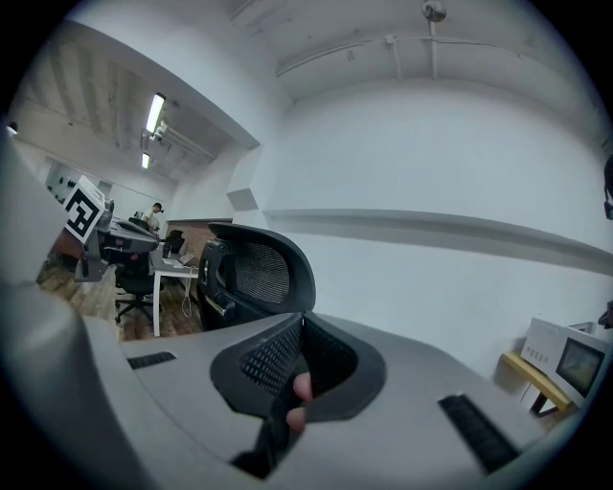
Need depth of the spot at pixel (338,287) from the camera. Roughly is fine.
96 centimeters.

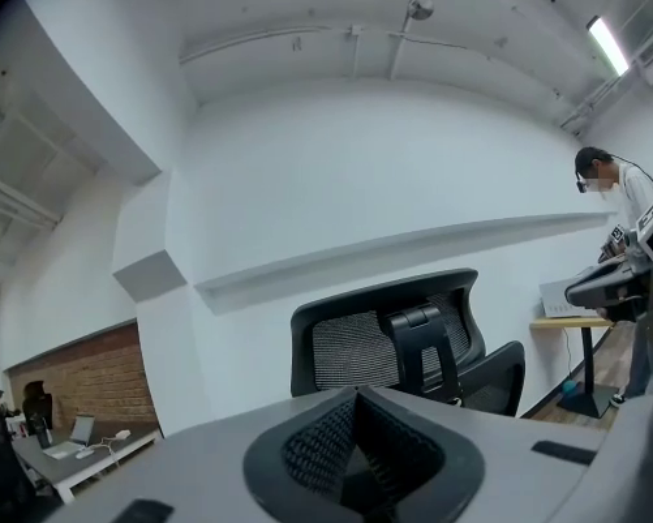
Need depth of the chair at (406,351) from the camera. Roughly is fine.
18 centimeters.

